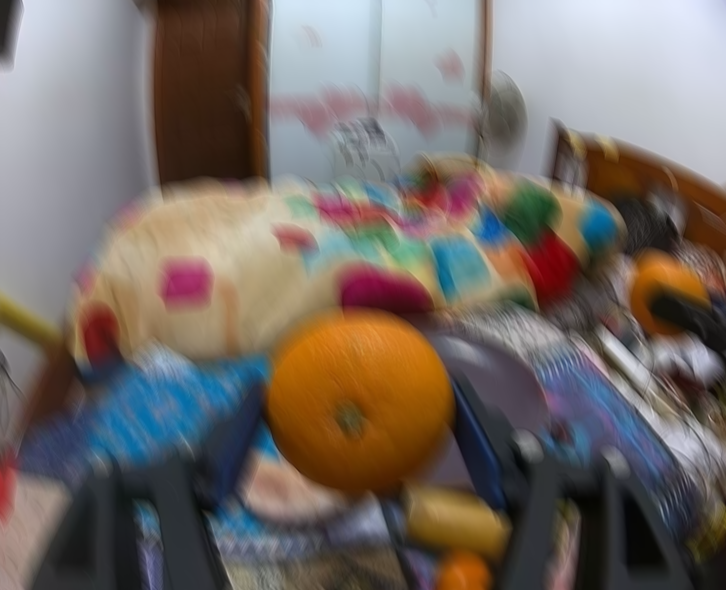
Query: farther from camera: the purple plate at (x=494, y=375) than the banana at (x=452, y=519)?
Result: yes
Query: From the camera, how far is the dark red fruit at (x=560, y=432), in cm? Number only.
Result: 22.0
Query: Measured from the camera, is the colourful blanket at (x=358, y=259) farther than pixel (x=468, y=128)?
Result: no
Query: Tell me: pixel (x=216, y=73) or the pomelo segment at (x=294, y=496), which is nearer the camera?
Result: pomelo segment at (x=294, y=496)
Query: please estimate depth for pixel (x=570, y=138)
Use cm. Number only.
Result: 125.6
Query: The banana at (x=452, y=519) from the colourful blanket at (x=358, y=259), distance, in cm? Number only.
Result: 41.8
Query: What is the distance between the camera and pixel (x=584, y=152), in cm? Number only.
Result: 120.1
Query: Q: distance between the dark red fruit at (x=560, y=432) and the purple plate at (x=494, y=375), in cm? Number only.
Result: 8.9
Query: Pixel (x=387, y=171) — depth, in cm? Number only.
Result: 166.3
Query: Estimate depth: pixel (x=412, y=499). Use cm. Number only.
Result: 16.3
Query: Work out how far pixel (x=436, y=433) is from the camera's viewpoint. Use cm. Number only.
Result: 9.0
